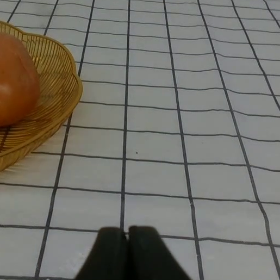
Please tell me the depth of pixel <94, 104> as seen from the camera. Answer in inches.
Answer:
The camera is separated from pixel <94, 104> by 17.5in.
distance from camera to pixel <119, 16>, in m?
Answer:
From the lens, pixel <119, 16> is about 0.626m away.
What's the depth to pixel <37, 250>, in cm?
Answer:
The distance from the camera to pixel <37, 250> is 29.9cm.
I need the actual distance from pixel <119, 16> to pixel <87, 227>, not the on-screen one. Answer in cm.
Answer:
The estimated distance from pixel <87, 227> to pixel <119, 16> is 37.5cm.
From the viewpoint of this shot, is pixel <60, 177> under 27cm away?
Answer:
no
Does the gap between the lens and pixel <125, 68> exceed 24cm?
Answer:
yes
